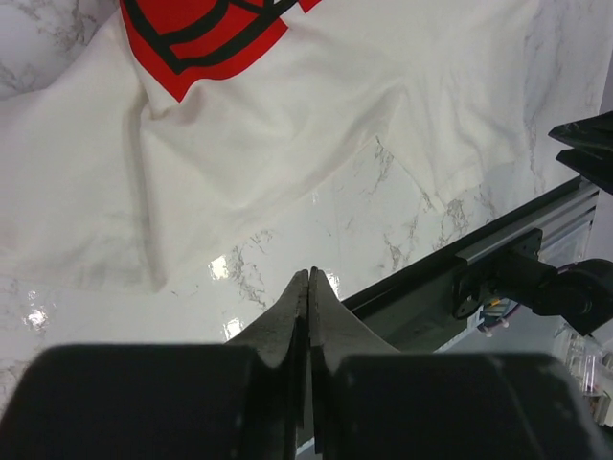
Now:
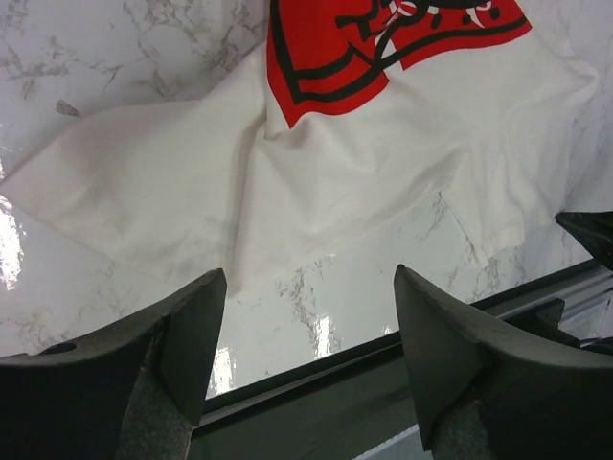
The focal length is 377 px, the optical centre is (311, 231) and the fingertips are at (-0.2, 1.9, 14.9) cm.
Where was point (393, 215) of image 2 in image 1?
[329, 173]
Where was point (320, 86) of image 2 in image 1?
[197, 48]
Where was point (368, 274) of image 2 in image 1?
[315, 240]
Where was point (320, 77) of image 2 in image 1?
[193, 37]
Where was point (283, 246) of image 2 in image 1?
[207, 229]
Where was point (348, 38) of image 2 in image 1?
out of view
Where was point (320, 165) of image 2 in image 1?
[227, 136]
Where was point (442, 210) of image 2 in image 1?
[386, 159]
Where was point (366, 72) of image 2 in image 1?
[251, 22]
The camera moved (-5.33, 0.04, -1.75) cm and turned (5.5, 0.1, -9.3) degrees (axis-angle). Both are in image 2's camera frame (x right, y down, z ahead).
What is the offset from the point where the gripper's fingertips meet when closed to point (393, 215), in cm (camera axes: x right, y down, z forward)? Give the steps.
Same point in image 1: (329, 173)
Lens distortion: small
Corrected for the turn = (329, 173) rotated by (-5.5, -0.1, 9.3) degrees = (334, 213)
Shift in x = 334 - 393 = -59 px
Pixels from centre = 334 - 311 = 23 px
Depth = (focal length × move right - pixels from centre × move ahead) / shift = (377 × (-5.33) - 23 × (-1.75)) / (-59) = (-2009.41 - (-40.25)) / (-59) = -1969.16 / (-59) = 33.4 cm
Right of the camera = (x - centre x) × depth / focal length = (393 - 311) × 33.4 / 377 = 7.3 cm
Down from the camera = (y - centre y) × depth / focal length = (215 - 231) × 33.4 / 377 = -1.4 cm
Offset = (right, down, depth) - fingertips = (7.3, -1.4, 33.4) - (-0.2, 1.9, 14.9) = (7.5, -3.3, 18.5) cm
Between the fingers? no
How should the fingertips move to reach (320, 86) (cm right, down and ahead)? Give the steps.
Same point in image 1: (197, 48)
Lens distortion: small
Corrected for the turn = (197, 48) rotated by (-5.5, -0.1, 9.3) degrees = (228, 76)
Shift in x = 228 - 320 = -92 px
Pixels from centre = 228 - 311 = -83 px
Depth = (focal length × move right - pixels from centre × move ahead) / shift = (377 × (-5.33) - (-83) × (-1.75)) / (-92) = (-2009.41 - 145.25) / (-92) = -2154.66 / (-92) = 23.4 cm
Right of the camera = (x - centre x) × depth / focal length = (320 - 311) × 23.4 / 377 = 0.6 cm
Down from the camera = (y - centre y) × depth / focal length = (86 - 231) × 23.4 / 377 = -9.0 cm
Offset = (right, down, depth) - fingertips = (0.6, -9.0, 23.4) - (-0.2, 1.9, 14.9) = (0.8, -10.9, 8.5) cm
Between the fingers? no
